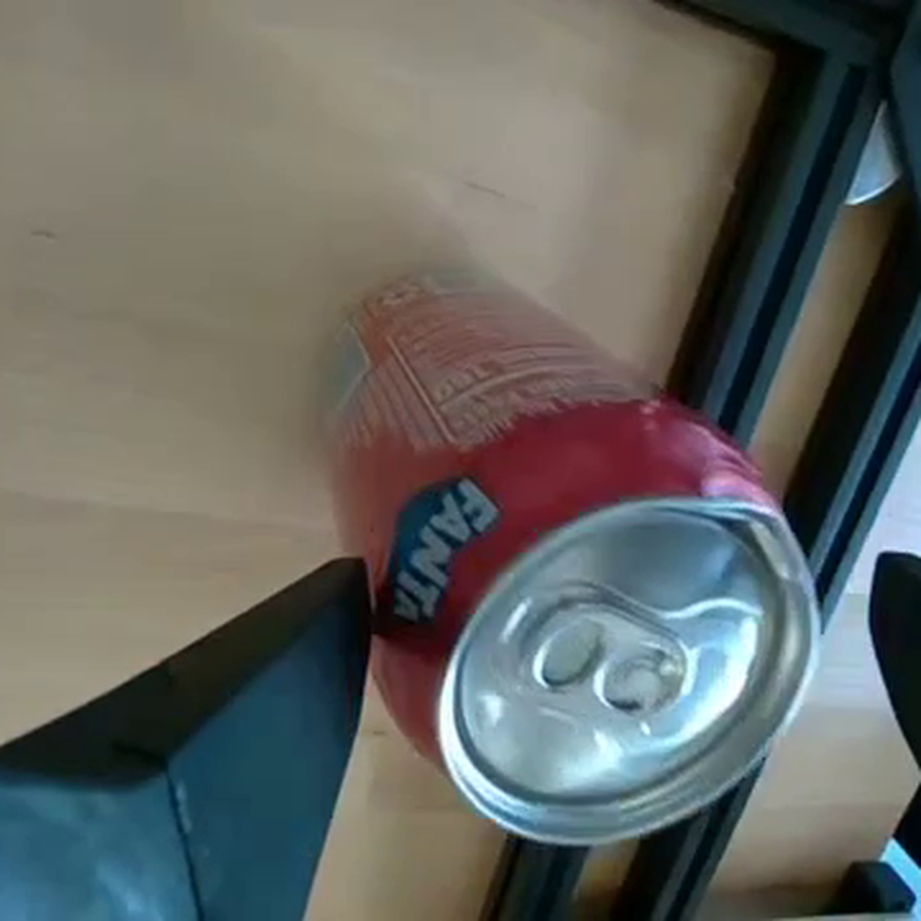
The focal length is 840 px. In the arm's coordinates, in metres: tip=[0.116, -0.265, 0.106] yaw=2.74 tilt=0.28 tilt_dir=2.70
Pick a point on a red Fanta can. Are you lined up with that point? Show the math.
Red Fanta can: at (551, 602)
Spot straight below the gripper: (621, 601)
Gap right in the image ≈ -0.010 m
Gap up in the image ≈ 0.002 m
Image right, in the arm's axes = (cos(yaw), sin(yaw)) = (cos(2.74), sin(2.74)) = (-0.920, 0.391)
Image up, in the arm's axes = (-sin(yaw), cos(yaw)) = (-0.391, -0.920)
Move = gap right × image right + gap up × image up = -0.010 × (-0.920, 0.391) + 0.002 × (-0.391, -0.920) = (0.008, -0.006) m
Target = tip + move = (0.116, -0.265) + (0.008, -0.006) = (0.124, -0.271) m
Length of the move = √(0.008² + (-0.006)²) = 0.010 m
Lined up (within 0.02 m)? 0.010 < 0.02, so yes
